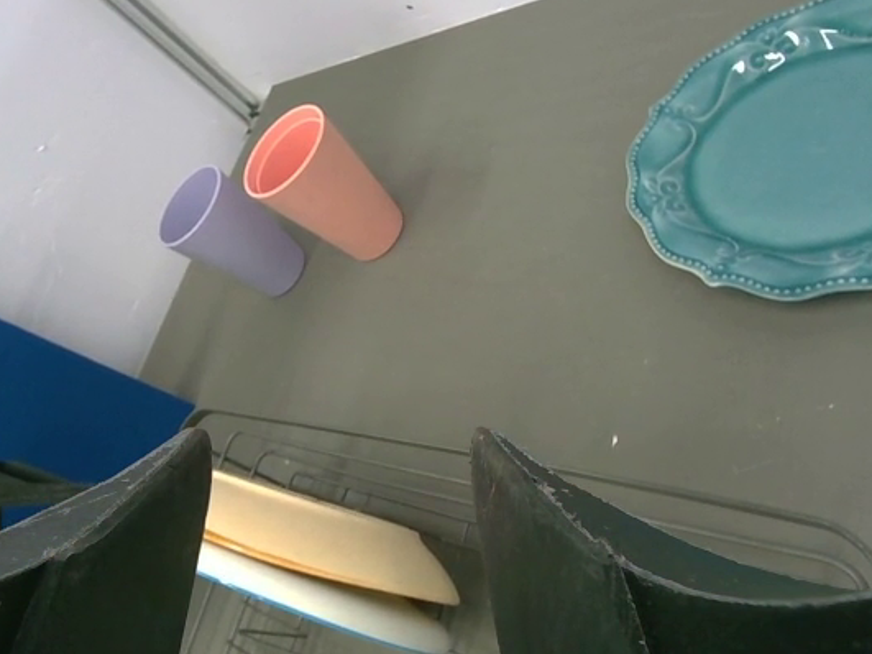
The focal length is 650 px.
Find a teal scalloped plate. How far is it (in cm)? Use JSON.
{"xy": [756, 161], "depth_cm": 38.5}
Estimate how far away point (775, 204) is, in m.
0.368
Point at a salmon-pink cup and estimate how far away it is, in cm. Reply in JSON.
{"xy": [302, 170], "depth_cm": 48.4}
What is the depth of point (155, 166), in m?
0.856
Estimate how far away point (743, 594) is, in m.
0.060
